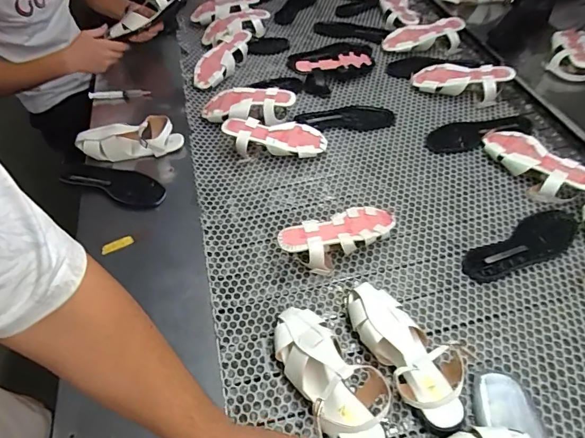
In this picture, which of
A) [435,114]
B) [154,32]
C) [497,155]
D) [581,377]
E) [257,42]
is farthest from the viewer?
[257,42]

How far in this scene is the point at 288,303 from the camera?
2.445 feet

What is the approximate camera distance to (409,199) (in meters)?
0.906

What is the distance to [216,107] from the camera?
1077mm

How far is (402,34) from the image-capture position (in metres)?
1.311

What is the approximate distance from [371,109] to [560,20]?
1.047 meters

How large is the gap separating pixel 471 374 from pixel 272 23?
4.225ft

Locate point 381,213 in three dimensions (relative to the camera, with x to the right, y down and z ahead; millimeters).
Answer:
(176, -10, 822)

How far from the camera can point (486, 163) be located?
0.953m

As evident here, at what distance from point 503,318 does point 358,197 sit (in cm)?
36.9

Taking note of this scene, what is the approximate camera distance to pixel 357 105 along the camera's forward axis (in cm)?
111.8

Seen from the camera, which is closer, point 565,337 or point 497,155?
point 565,337

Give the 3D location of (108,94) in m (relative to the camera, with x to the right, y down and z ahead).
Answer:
(-0.509, -0.345, 1.148)

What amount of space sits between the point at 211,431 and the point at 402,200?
62.4 cm

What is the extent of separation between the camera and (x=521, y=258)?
0.776 meters

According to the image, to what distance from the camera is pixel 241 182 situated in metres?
0.949

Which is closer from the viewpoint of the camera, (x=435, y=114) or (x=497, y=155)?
(x=497, y=155)

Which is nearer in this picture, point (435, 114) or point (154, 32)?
point (435, 114)

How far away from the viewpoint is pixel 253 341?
27.36 inches

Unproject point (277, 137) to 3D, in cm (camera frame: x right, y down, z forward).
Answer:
(-3.4, -18.9, 96.0)

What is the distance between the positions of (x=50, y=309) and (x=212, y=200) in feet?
1.834

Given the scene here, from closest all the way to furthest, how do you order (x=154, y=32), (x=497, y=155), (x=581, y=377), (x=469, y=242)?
1. (x=581, y=377)
2. (x=469, y=242)
3. (x=497, y=155)
4. (x=154, y=32)

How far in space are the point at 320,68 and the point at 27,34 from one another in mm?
842
